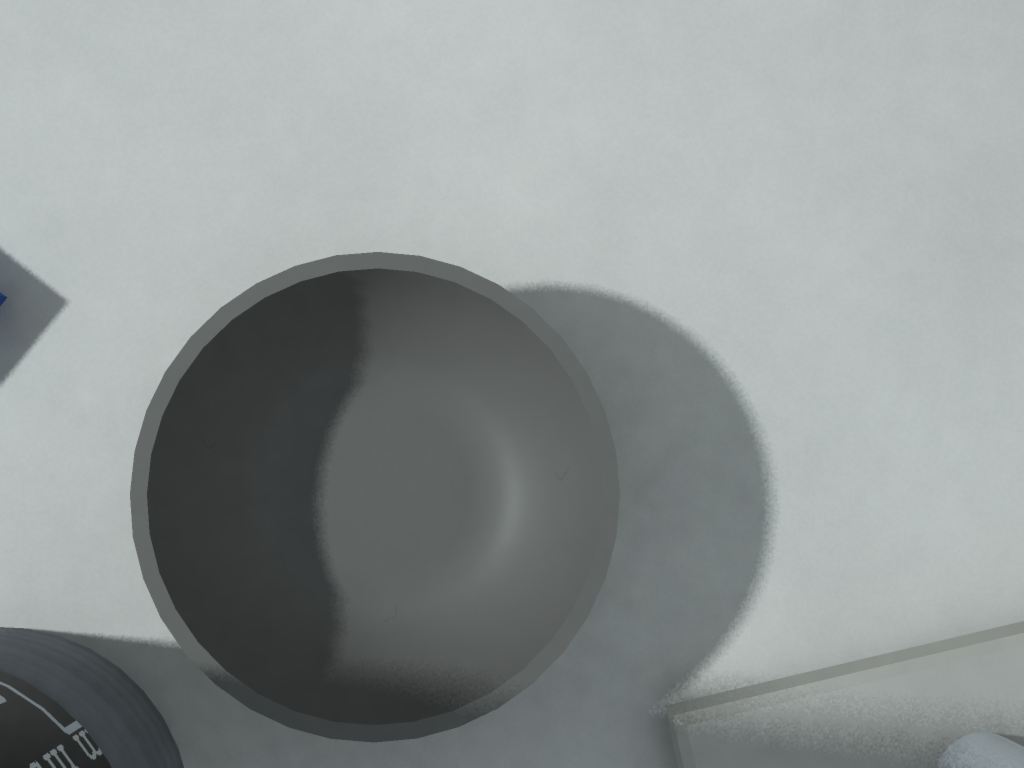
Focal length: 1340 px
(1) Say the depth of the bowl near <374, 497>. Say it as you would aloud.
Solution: twenty-six centimetres
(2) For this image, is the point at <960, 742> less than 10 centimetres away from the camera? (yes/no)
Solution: no
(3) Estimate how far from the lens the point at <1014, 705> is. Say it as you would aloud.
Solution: twenty-five centimetres
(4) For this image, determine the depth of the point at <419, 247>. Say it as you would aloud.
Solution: twenty-seven centimetres
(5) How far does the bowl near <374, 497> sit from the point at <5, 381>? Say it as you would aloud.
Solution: eight centimetres
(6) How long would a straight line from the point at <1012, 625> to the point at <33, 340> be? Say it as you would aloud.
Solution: twenty centimetres
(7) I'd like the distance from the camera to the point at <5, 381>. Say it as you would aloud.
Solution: twenty-seven centimetres
